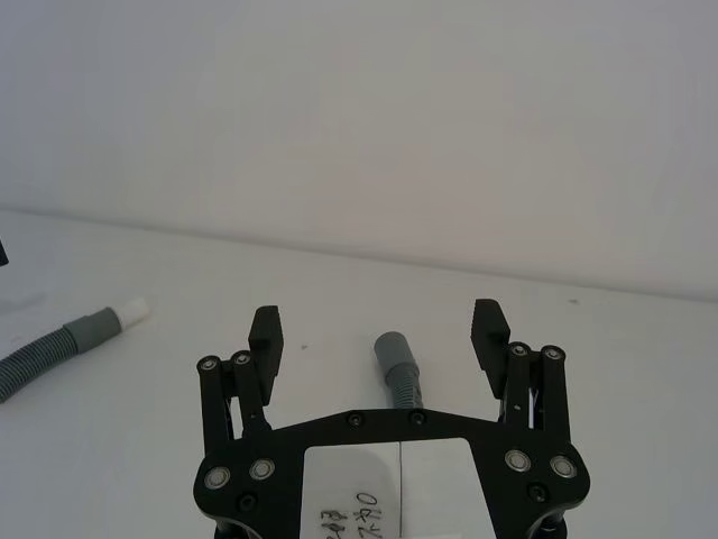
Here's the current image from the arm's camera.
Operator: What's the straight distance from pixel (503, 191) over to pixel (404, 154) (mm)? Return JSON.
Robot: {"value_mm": 99}
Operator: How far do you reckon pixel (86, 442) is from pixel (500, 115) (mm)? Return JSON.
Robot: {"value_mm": 393}
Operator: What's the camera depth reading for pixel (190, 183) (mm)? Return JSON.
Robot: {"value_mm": 470}
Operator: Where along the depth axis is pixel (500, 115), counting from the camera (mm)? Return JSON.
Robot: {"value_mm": 376}
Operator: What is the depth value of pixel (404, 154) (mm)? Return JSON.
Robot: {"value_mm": 410}
